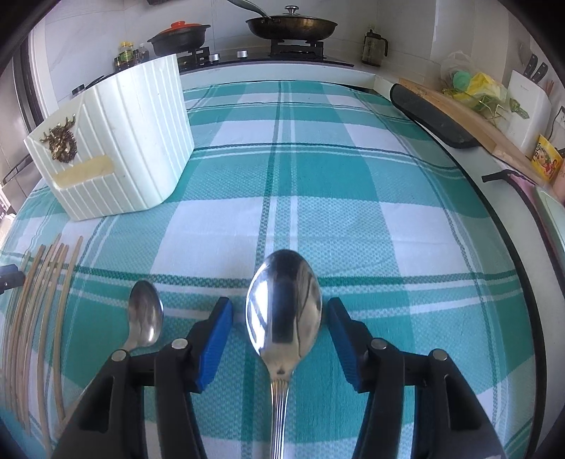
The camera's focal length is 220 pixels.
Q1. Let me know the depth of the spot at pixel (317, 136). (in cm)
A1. 24.5 centimetres

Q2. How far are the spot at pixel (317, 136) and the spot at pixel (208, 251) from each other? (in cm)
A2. 19.7 centimetres

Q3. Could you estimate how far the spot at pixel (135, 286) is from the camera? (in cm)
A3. 10.6 centimetres

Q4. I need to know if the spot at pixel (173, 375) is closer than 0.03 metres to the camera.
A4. No

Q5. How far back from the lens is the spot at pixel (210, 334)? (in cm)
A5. 8.3 centimetres

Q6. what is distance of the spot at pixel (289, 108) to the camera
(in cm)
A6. 31.1 centimetres

